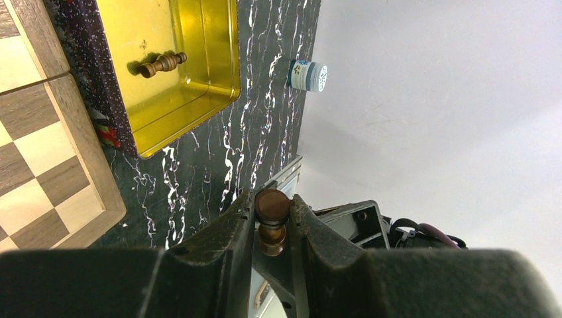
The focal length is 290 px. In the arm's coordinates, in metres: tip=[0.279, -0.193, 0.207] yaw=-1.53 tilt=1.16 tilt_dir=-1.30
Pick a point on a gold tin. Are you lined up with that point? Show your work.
Gold tin: at (199, 79)
Spot straight below the gripper: (58, 127)
Gap right in the image: about 0.182 m
Gap up in the image: about -0.034 m (measured in the arm's xy plane; from this camera angle, the point appears above the landing spot)
Image right, in the arm's axes = (cos(yaw), sin(yaw)) = (cos(-1.53), sin(-1.53)) = (0.041, -0.999)
Image up, in the arm's axes = (-sin(yaw), cos(yaw)) = (0.999, 0.041)
Move = gap right * image right + gap up * image up = 0.182 * (0.041, -0.999) + (-0.034) * (0.999, 0.041) = (-0.027, -0.183) m
Goal = tip + move = (0.279, -0.193) + (-0.027, -0.183) = (0.252, -0.376) m
Length of the move = sqrt((-0.027)^2 + (-0.183)^2) = 0.185 m
Lined up (within 0.02 m)? 0.185 >= 0.02, so no
